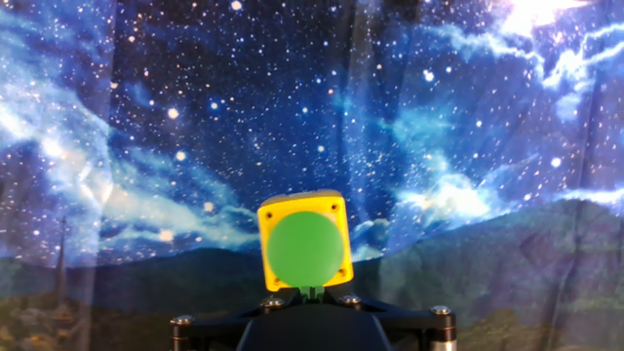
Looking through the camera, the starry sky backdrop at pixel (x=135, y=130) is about 39.1 cm away.
